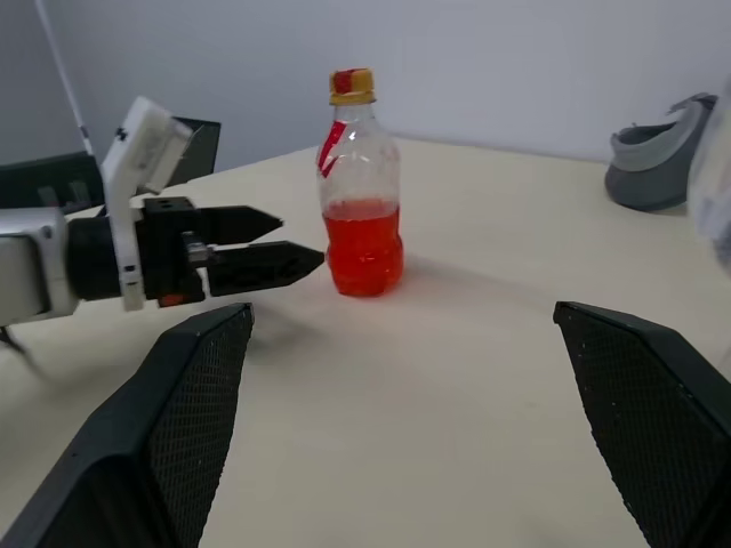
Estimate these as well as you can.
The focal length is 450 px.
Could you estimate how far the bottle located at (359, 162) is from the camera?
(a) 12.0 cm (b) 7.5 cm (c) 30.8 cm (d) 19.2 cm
c
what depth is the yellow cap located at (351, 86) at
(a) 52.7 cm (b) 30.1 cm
b
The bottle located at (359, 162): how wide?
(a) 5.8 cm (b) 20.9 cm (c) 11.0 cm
a
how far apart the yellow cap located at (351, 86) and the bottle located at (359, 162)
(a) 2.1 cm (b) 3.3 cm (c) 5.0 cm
c
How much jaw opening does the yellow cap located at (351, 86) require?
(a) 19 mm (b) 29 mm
b
